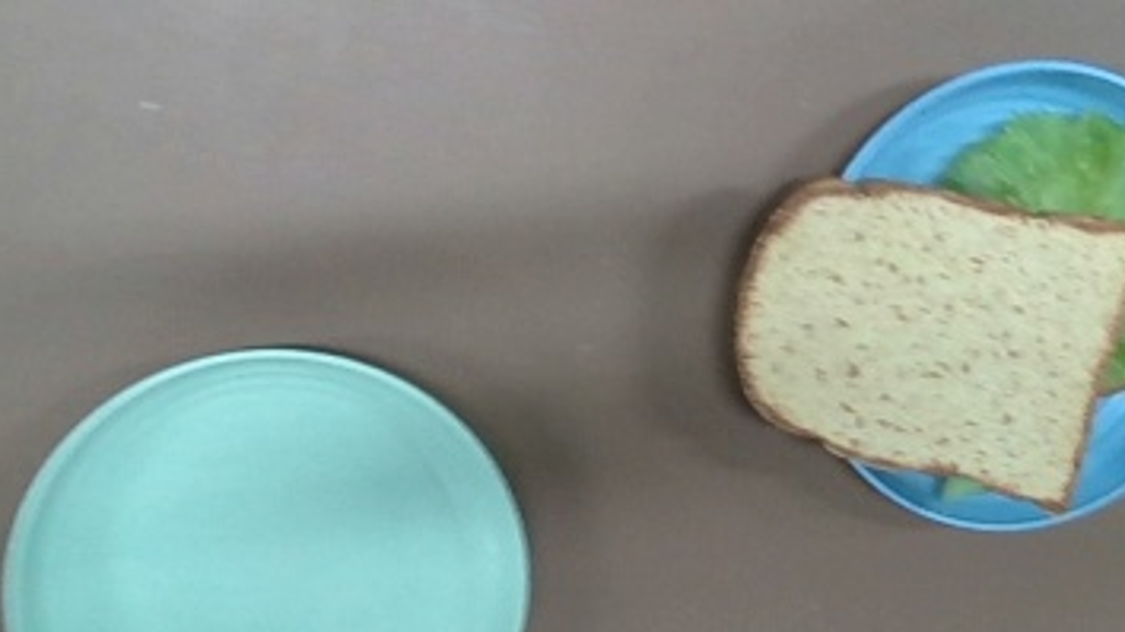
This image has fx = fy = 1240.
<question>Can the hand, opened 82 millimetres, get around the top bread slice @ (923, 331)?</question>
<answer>no</answer>
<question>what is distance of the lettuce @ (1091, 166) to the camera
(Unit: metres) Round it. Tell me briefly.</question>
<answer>In camera coordinates, the lettuce @ (1091, 166) has a depth of 0.50 metres.</answer>
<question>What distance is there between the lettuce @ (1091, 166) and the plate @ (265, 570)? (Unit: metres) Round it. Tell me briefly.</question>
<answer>The estimated distance from the plate @ (265, 570) to the lettuce @ (1091, 166) is 0.38 metres.</answer>
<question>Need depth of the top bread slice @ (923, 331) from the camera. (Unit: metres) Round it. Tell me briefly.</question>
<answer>In camera coordinates, the top bread slice @ (923, 331) has a depth of 0.48 metres.</answer>
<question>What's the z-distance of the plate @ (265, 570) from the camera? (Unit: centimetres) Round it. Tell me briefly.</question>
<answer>Along the camera's viewing axis, the plate @ (265, 570) is 50 centimetres out.</answer>
